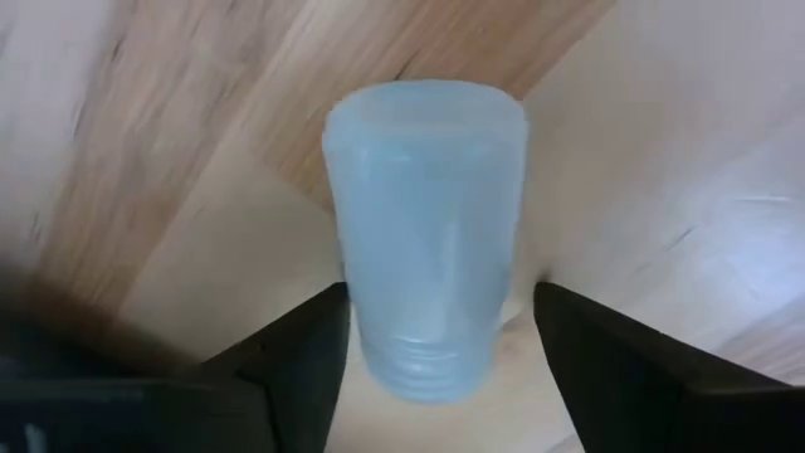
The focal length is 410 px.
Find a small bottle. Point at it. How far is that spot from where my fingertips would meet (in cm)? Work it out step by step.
Where the fingertips would meet: at (444, 302), depth ≈ 11.0 cm
Small bottle: at (425, 137), depth ≈ 7.9 cm
Forward = object depth - fingertip depth = 7.9 - 11.0 = -3.1 cm
Right of the fingertips ≈ -0.6 cm
Down from the fingertips ≈ -3.7 cm
Straight-line distance = √(forward² + right² + down²) = √((-3.1)² + (-0.6)² + (-3.7)²) = 4.9 cm
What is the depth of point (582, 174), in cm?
9.6
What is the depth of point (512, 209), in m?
0.095
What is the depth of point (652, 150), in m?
0.092
